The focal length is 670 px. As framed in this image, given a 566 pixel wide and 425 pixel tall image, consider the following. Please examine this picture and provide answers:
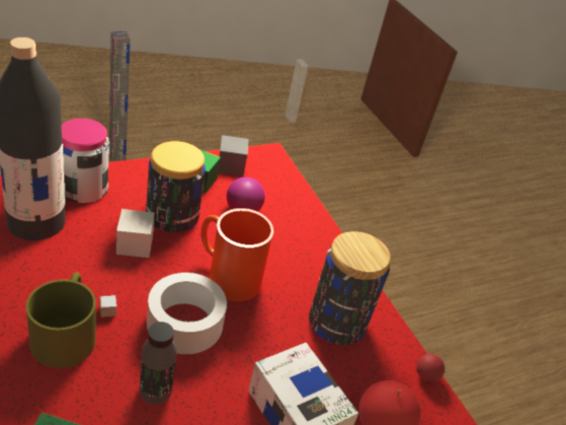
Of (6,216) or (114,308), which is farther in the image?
(6,216)

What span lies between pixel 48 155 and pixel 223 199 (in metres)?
0.336

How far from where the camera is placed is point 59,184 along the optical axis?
1002 mm

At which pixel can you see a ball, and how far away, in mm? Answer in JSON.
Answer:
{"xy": [430, 367], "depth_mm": 937}

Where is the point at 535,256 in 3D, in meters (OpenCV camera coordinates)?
(1.029, 0.178, 2.748)

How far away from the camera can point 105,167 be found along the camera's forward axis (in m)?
1.101

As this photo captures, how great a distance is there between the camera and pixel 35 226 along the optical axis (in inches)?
40.05

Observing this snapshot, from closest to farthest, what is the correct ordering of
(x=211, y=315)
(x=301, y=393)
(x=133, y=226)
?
(x=301, y=393) → (x=211, y=315) → (x=133, y=226)

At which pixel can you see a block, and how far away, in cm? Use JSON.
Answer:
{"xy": [135, 233], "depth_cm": 101.7}

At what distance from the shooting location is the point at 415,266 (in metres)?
2.571

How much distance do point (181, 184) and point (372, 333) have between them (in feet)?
1.206

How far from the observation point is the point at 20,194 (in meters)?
0.975

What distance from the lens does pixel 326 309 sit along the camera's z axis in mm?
948

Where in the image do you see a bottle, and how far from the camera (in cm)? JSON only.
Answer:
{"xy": [29, 145], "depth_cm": 92.2}

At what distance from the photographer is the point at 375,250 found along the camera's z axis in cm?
92.5

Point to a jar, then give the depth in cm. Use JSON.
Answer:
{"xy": [85, 160], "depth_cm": 105.8}

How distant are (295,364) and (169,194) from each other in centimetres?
34.5

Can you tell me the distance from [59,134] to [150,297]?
10.49 inches

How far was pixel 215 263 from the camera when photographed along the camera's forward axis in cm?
99.1

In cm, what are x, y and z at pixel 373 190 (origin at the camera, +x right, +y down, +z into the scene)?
(38.8, -9.6, 289.7)
